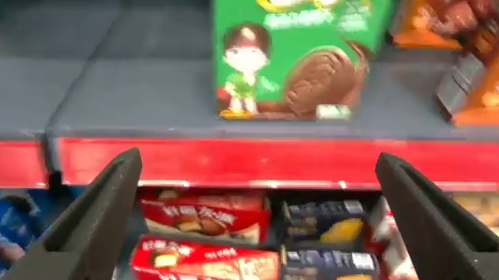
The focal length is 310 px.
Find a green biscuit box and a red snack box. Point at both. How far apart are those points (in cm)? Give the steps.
Green biscuit box: at (298, 45), depth ~ 21.0 cm
Red snack box: at (210, 273), depth ~ 47.7 cm
Difference across the image ~ 26.4 cm
Depth difference = 47.7 - 21.0 = 26.7 cm
Total distance = sqrt(difference across the image**2 + depth difference**2) = sqrt(26.4**2 + 26.7**2) = 37.5 cm
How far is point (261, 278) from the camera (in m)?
0.474
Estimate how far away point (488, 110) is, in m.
0.240
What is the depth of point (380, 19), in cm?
20.0
